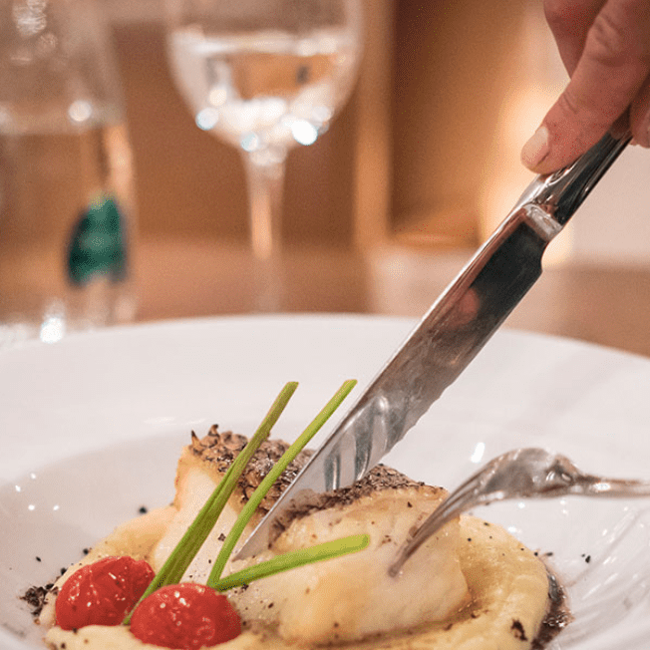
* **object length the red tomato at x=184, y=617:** 2.8 centimeters
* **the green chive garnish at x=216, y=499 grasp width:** 0.5 centimeters
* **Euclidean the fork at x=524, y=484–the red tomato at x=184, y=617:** 9.5 centimeters
